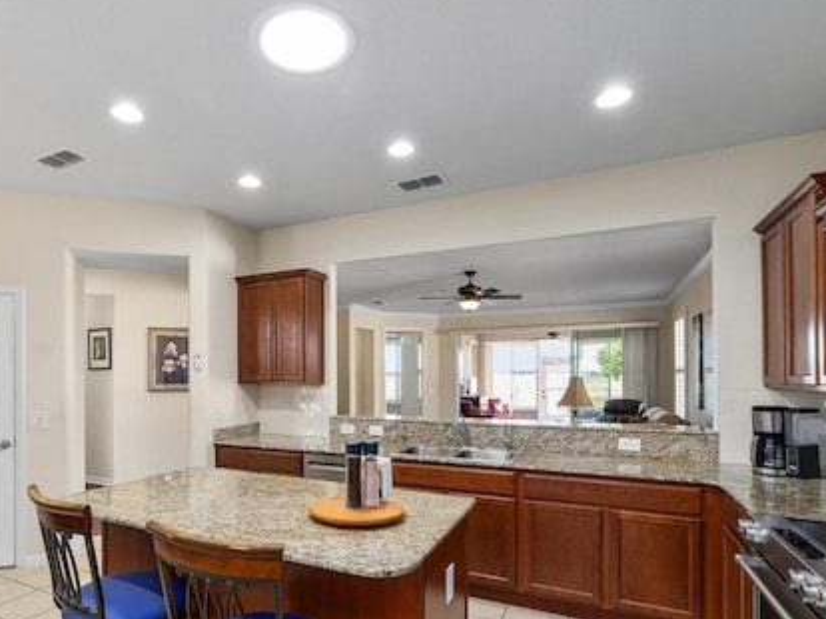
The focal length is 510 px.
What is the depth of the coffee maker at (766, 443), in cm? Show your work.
Endpoints: (769, 404), (768, 474)
True span: about 36.2 cm
Apparent span = sqrt((769 - 768)^2 + (474 - 404)^2) = 70 px
Depth = focal length * true span / apparent span = 510 * 36.2 / 70 = 263.7 cm
